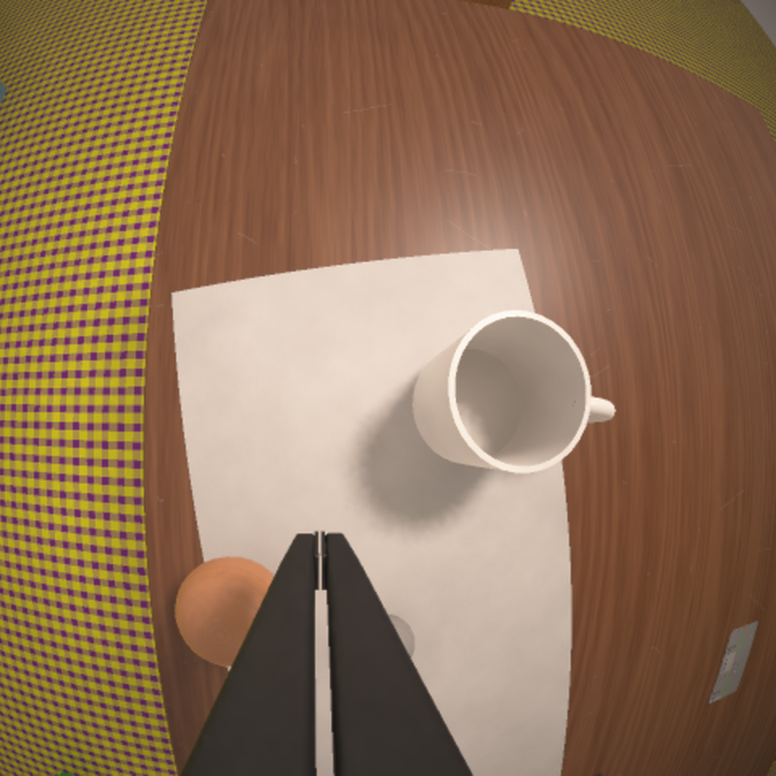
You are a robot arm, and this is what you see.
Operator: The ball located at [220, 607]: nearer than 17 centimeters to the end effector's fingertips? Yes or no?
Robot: yes
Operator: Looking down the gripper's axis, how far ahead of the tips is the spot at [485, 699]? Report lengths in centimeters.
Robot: 5.2 centimeters
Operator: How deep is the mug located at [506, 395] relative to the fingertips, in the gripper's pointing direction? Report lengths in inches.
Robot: 5.2 inches
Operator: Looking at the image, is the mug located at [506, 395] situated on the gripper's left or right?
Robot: right
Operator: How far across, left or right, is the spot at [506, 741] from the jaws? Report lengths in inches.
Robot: 5.7 inches to the right
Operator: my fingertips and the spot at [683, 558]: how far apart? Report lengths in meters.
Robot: 0.334 meters
